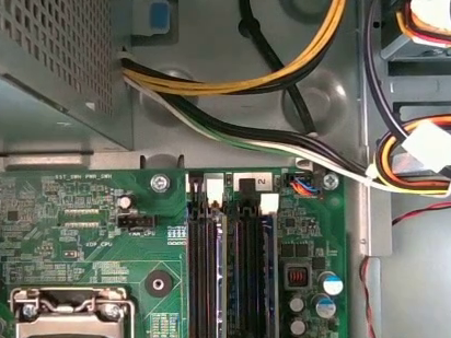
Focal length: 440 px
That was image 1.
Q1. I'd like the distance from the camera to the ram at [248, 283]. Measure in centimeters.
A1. 17.2

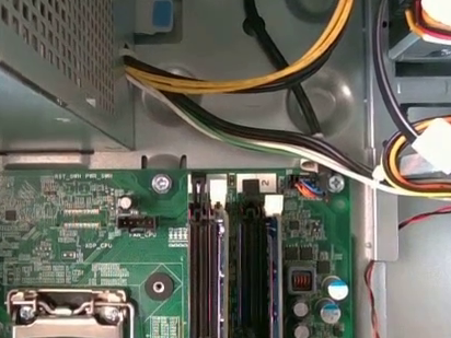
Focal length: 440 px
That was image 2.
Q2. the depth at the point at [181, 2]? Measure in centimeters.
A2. 19.8

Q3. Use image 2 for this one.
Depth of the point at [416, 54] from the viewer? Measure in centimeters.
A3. 18.4

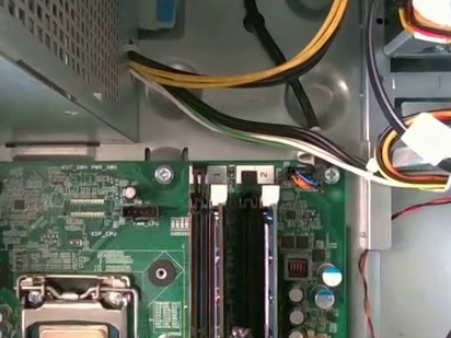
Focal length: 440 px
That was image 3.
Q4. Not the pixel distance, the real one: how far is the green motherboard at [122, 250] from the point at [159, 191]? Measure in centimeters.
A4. 3.1

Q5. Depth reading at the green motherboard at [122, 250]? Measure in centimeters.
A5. 18.7

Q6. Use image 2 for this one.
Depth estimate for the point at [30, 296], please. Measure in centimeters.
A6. 17.3

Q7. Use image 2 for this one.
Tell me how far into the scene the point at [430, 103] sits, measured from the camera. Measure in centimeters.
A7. 19.3

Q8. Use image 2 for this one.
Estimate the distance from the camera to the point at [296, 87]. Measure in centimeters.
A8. 19.3

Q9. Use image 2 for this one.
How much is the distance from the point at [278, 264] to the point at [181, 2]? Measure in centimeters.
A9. 12.3

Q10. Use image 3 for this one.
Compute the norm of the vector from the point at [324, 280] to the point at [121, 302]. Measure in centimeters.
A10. 8.7

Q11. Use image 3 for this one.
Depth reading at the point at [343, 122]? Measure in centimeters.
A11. 20.3

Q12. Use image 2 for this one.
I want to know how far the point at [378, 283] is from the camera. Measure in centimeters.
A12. 19.2

